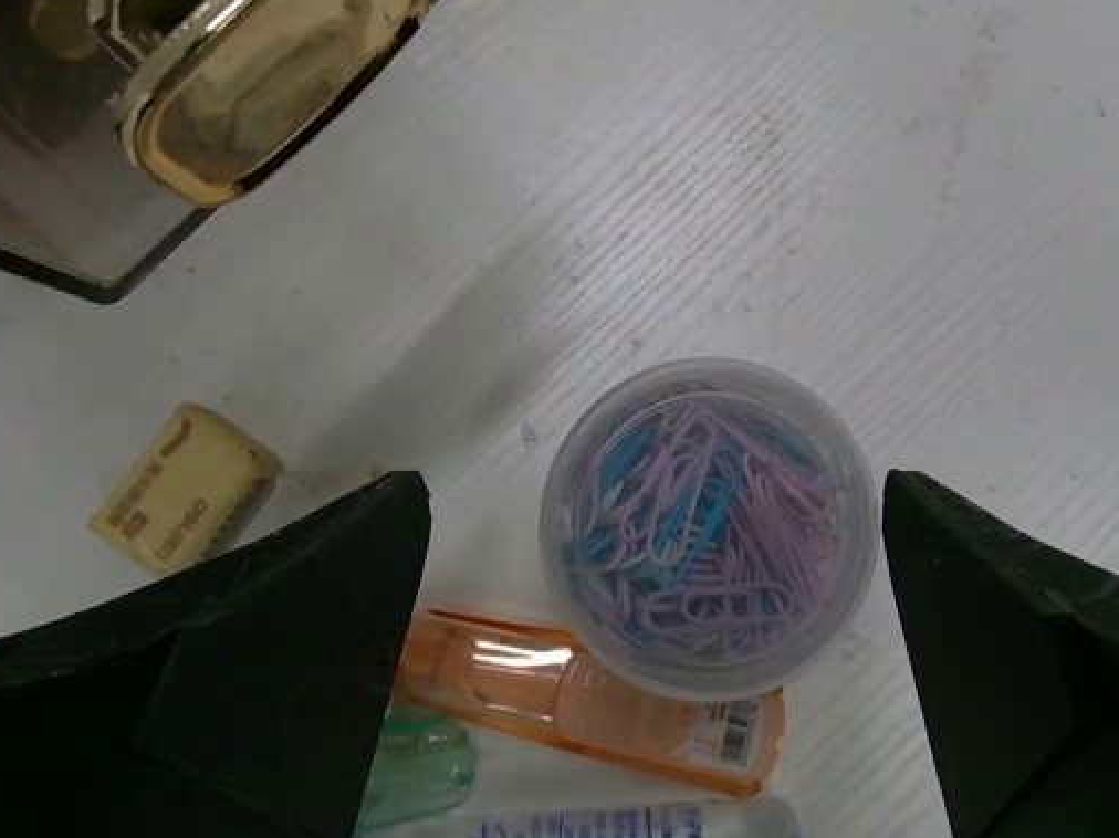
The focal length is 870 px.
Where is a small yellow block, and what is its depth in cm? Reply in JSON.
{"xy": [202, 476], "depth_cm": 18.2}
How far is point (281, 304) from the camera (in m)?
0.200
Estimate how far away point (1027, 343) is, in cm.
21.2
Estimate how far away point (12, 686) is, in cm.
6.1
